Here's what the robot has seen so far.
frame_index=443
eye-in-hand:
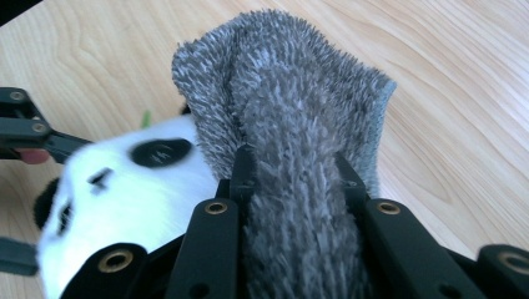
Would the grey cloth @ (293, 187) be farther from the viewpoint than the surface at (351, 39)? no
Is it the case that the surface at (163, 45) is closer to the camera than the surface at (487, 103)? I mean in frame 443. no
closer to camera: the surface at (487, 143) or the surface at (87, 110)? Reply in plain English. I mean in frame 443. That would be the surface at (487, 143).
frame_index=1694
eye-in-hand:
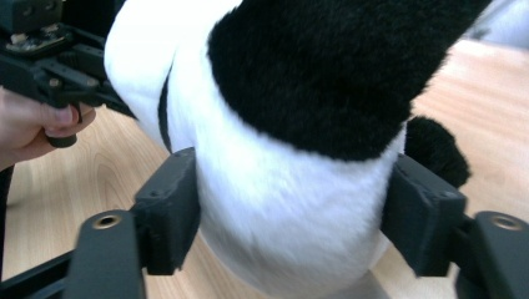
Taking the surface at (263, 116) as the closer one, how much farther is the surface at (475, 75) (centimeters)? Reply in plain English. It's 21.3 centimeters deeper.
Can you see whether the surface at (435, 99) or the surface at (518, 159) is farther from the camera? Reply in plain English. That would be the surface at (435, 99).
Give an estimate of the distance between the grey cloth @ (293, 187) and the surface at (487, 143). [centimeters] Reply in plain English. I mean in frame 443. My estimate is 18.3 centimeters.
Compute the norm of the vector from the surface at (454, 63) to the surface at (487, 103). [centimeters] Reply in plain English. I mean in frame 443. Just about 3.8 centimeters.
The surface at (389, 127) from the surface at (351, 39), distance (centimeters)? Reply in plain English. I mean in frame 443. The distance is about 8.4 centimeters.
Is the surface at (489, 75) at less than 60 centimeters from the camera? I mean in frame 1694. yes
